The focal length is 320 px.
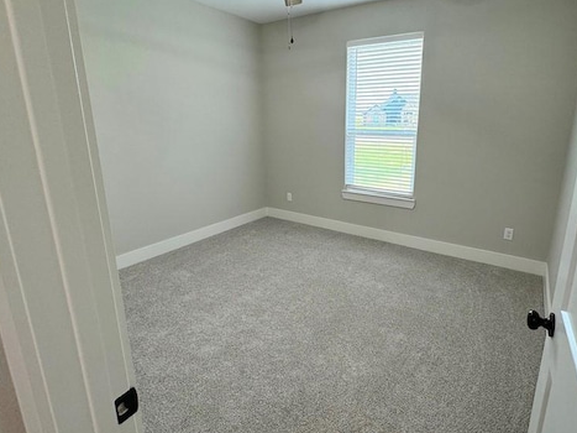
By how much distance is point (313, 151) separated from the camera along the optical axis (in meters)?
4.05

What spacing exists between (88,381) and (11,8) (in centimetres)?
52

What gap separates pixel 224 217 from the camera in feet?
13.9

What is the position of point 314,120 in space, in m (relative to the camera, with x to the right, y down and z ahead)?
(0.35, -1.21, 3.91)

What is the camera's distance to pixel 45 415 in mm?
513

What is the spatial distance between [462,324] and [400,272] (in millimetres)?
820

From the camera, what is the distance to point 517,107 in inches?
99.7

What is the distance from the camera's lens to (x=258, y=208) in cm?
466

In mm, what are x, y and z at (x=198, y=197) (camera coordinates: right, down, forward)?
(-1009, -243, 3895)

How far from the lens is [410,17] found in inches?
114

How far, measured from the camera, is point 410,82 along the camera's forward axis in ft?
10.2

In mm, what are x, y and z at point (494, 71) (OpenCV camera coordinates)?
(1863, -1307, 2586)

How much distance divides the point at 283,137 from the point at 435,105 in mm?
1996

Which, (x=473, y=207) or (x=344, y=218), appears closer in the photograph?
(x=473, y=207)

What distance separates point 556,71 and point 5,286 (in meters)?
3.38

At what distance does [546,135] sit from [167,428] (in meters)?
3.31

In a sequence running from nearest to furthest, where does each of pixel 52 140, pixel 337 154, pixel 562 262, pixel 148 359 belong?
pixel 52 140 → pixel 562 262 → pixel 148 359 → pixel 337 154

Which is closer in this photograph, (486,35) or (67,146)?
(67,146)

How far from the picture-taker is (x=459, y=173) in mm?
2999

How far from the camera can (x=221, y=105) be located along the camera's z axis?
388 cm

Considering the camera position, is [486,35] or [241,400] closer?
[241,400]

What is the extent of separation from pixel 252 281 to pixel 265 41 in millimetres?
3043

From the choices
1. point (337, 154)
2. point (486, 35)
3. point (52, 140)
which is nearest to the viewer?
point (52, 140)
